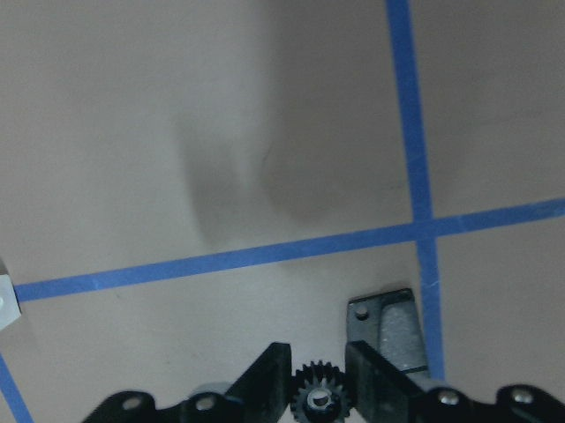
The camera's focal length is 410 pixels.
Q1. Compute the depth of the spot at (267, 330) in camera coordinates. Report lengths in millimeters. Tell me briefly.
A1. Looking through the camera, the spot at (267, 330) is about 224mm away.

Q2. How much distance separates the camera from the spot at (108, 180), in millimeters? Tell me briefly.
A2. The spot at (108, 180) sits 197mm from the camera.

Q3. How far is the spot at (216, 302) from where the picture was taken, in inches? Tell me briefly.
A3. From where the picture was taken, the spot at (216, 302) is about 8.6in away.

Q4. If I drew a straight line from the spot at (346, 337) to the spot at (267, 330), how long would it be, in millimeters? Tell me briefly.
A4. The vector from the spot at (346, 337) to the spot at (267, 330) has a length of 44mm.

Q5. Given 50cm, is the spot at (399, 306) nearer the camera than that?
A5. Yes.

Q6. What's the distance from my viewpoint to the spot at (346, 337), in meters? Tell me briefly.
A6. The spot at (346, 337) has a depth from the camera of 0.226m.

